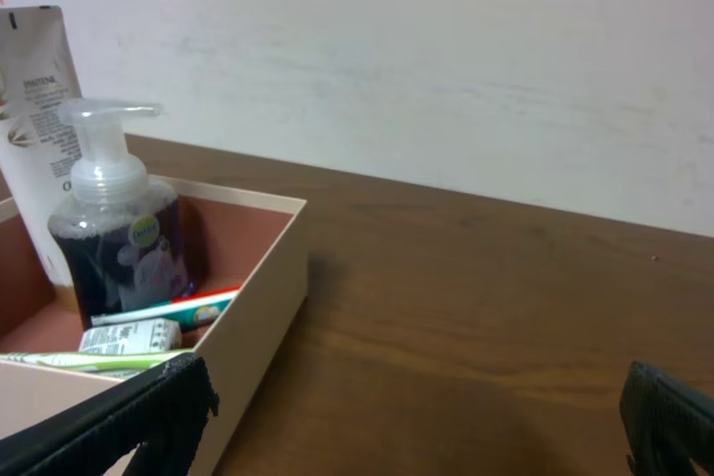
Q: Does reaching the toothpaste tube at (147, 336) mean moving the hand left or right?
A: left
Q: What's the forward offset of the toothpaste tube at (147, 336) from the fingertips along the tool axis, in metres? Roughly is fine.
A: ~0.15 m
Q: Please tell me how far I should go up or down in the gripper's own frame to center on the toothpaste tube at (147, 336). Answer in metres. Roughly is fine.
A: down by 0.10 m
